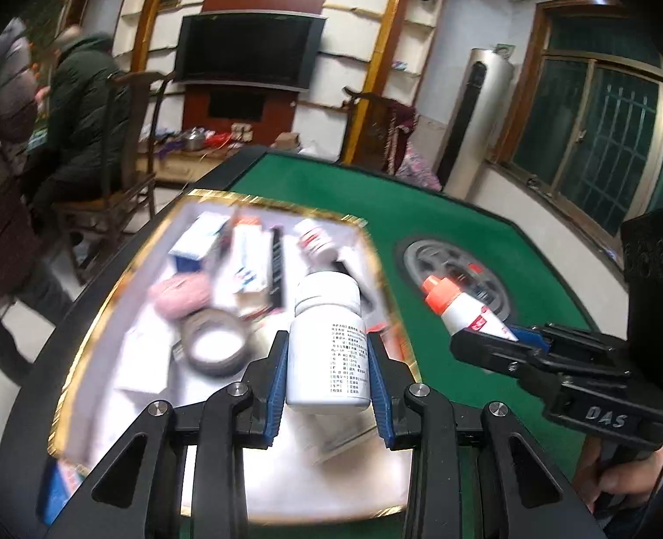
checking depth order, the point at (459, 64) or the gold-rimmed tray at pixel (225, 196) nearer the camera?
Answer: The closer one is the gold-rimmed tray at pixel (225, 196).
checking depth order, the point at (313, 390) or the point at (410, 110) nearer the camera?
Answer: The closer one is the point at (313, 390).
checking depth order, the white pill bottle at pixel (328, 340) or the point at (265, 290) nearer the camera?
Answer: The closer one is the white pill bottle at pixel (328, 340).
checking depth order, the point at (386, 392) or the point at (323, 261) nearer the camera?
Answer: The closer one is the point at (386, 392).
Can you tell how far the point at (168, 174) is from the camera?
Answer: The point at (168, 174) sits about 183.2cm away.
